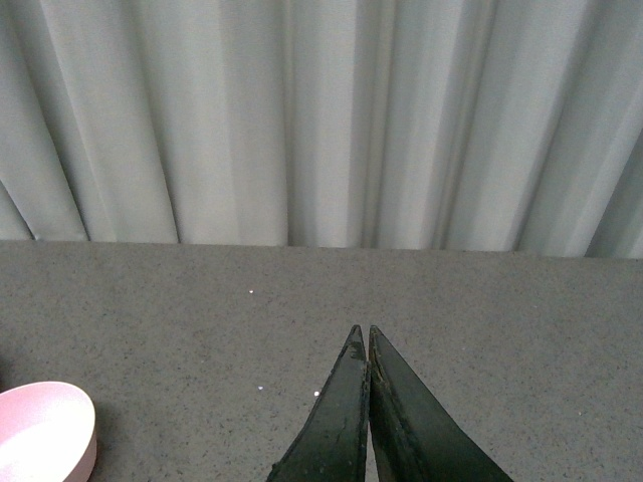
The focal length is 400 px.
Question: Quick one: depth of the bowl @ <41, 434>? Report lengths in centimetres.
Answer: About 35.6 cm.

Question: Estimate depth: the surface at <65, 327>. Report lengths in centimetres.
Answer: About 47.7 cm.

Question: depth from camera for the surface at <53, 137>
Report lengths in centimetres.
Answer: About 55.3 cm.

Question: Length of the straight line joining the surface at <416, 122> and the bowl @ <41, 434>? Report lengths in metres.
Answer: About 0.548 m.

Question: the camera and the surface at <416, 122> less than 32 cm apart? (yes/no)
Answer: No.

